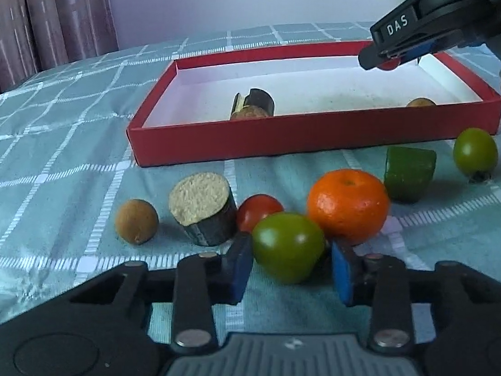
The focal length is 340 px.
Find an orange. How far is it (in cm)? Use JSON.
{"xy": [348, 204], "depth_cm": 16.5}
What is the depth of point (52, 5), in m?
0.804
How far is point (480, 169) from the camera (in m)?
0.210
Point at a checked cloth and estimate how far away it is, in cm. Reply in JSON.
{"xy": [31, 162], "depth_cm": 26.3}
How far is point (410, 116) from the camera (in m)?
0.245
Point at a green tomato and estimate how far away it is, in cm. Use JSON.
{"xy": [288, 246], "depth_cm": 14.7}
